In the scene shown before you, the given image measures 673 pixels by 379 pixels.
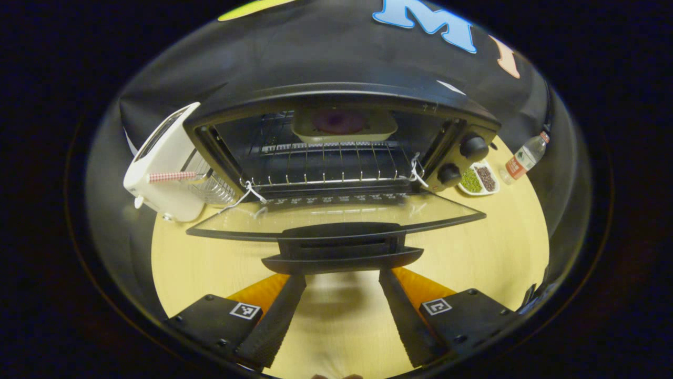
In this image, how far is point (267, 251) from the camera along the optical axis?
0.217 m

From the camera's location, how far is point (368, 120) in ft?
0.821

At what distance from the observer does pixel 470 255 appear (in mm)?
202

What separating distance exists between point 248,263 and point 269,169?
168mm

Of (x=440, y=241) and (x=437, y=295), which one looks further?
(x=440, y=241)

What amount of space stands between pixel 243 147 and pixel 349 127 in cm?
16.4

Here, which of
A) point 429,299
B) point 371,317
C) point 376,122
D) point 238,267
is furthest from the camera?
point 376,122

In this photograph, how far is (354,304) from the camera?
0.179 meters

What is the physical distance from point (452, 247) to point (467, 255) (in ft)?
0.138

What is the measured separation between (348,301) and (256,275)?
13.8cm

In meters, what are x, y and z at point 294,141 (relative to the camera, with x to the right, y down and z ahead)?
(-0.073, -0.098, 0.266)

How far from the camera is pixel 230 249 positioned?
0.215 m

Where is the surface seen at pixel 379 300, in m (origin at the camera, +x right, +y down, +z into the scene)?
(0.058, 0.168, 0.181)

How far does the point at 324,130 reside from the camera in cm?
23.8

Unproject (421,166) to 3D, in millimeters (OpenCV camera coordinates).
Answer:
(115, -40, 207)

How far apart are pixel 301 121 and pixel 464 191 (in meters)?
0.338

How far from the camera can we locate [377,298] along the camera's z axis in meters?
0.183

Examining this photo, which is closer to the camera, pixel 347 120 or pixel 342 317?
pixel 342 317

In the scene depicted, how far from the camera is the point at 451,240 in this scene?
0.722 feet

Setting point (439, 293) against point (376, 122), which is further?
point (376, 122)

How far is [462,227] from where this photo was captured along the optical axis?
231 mm

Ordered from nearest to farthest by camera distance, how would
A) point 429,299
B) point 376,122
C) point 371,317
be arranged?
point 429,299
point 371,317
point 376,122

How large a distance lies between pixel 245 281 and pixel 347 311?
154 mm
